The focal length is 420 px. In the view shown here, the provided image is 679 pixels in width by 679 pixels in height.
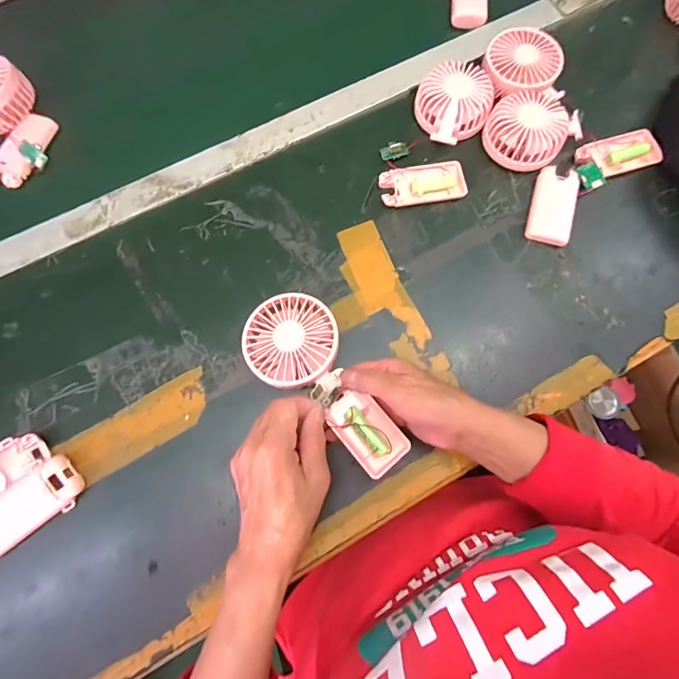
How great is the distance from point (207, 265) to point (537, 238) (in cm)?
36.2

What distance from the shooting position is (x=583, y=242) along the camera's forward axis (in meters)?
0.445

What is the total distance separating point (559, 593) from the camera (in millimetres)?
257

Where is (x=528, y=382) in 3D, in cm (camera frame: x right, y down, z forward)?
(18.7, 3.9, 42.1)

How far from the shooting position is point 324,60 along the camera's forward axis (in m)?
0.905

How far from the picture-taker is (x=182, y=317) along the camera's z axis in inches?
17.06

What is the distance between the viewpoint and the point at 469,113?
1.448ft

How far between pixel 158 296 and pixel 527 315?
386 millimetres

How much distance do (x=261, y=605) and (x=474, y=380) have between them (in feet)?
0.854

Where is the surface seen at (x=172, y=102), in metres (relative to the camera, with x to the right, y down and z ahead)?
(-0.375, -0.535, 0.879)

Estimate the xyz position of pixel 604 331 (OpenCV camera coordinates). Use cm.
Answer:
(27.1, -1.2, 42.9)

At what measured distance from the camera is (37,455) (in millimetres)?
397

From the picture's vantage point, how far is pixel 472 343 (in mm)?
430

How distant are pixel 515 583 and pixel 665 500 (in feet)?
0.537

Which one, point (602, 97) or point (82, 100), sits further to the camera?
point (82, 100)

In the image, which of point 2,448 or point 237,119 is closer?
point 2,448

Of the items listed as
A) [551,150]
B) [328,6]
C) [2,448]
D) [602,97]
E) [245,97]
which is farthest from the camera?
[245,97]

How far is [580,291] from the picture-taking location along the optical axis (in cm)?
43.9

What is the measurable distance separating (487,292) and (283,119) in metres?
0.310

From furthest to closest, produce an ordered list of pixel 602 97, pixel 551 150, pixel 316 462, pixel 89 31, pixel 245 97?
pixel 245 97 > pixel 89 31 > pixel 602 97 > pixel 551 150 > pixel 316 462

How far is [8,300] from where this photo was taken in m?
0.431

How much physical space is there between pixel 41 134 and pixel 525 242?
559 millimetres

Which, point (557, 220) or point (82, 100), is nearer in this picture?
point (557, 220)
